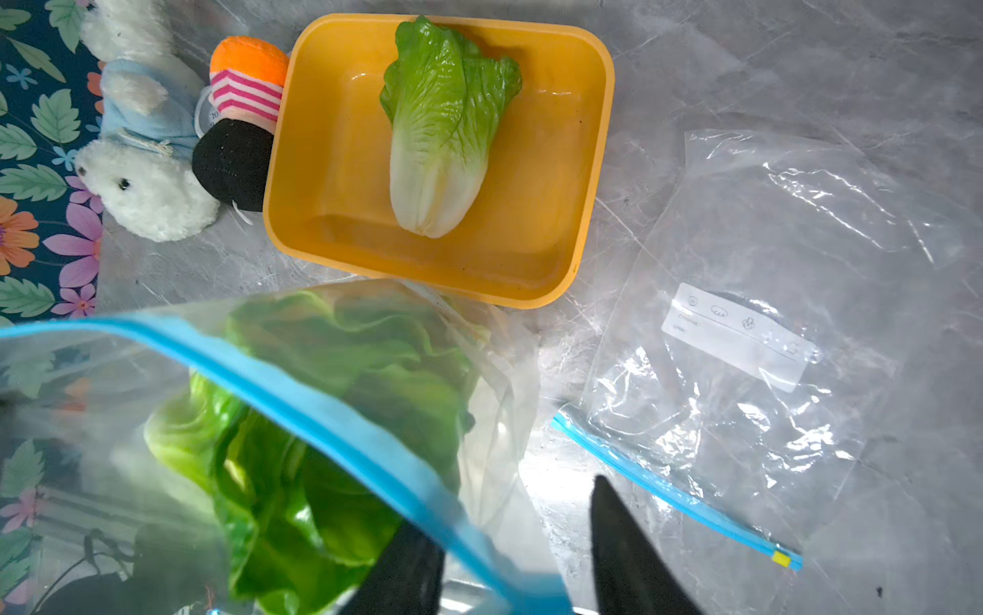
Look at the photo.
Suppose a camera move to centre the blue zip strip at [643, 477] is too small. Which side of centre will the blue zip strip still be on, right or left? right
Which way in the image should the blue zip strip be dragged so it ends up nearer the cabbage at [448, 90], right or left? left
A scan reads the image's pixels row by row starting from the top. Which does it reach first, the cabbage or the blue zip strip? the cabbage
